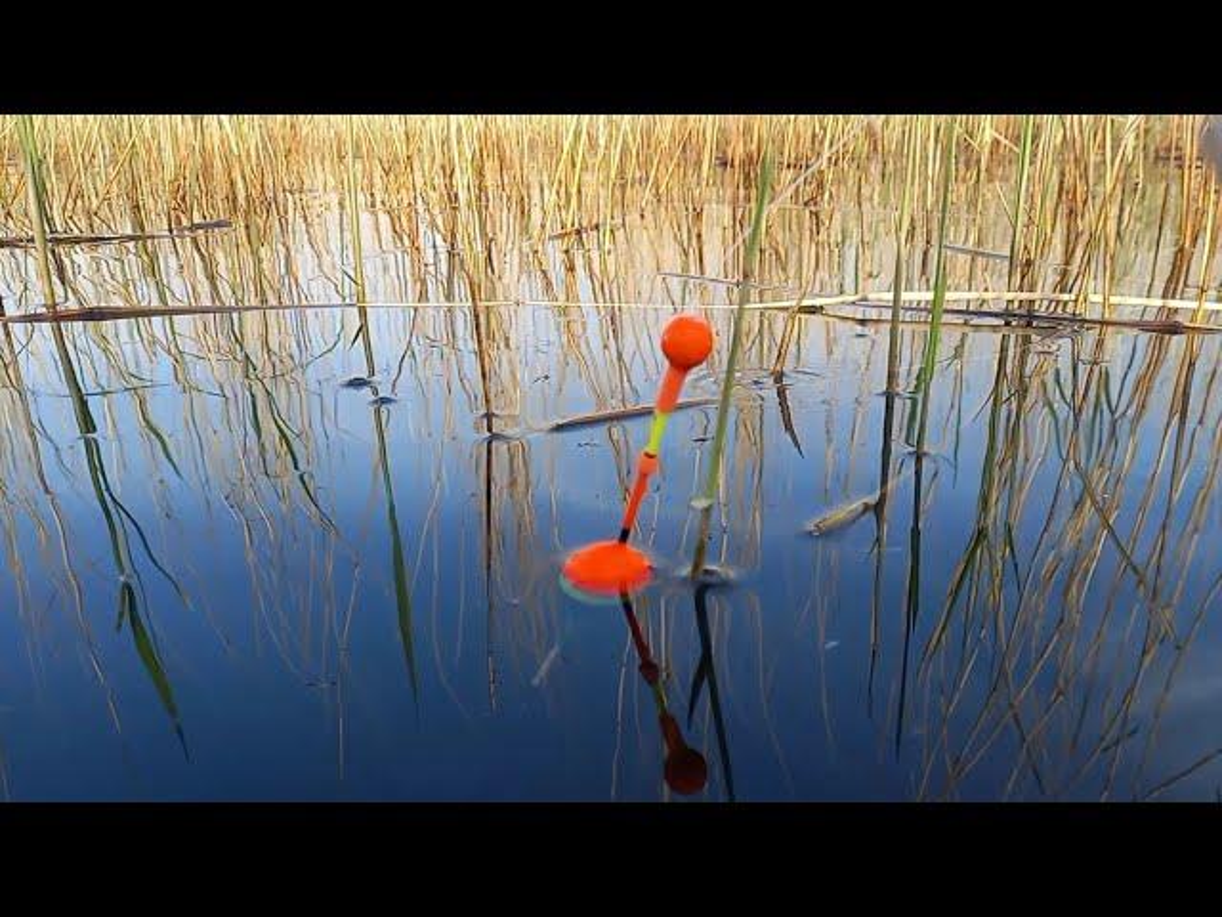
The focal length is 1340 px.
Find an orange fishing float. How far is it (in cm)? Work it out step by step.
Pixel: (617, 553)
Edge pixels: (598, 595), (697, 316)
Apparent size = sqrt((697 - 598)^2 + (595 - 316)^2) = 296 px
Physical size: about 9.5 cm
Depth = focal length * physical size / apparent size = 1340 * 9.5 / 296 = 43.0 cm
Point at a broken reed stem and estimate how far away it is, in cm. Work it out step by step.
Pixel: (734, 363)
Edge pixels: (695, 577), (768, 149)
Apparent size = sqrt((768 - 695)^2 + (577 - 149)^2) = 434 px
Physical size: about 12.8 cm
Depth = focal length * physical size / apparent size = 1340 * 12.8 / 434 = 39.5 cm
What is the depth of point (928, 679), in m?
0.386
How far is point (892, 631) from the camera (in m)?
0.407
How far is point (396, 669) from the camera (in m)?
0.389
